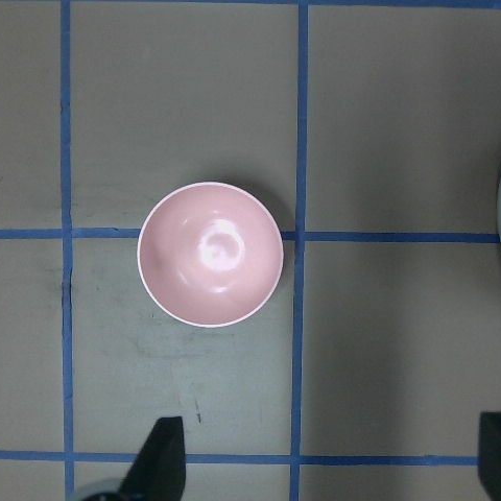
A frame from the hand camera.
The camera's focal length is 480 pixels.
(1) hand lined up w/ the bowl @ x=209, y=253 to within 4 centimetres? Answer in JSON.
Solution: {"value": false}
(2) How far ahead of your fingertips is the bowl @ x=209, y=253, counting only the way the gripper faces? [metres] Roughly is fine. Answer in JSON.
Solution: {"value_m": 0.34}
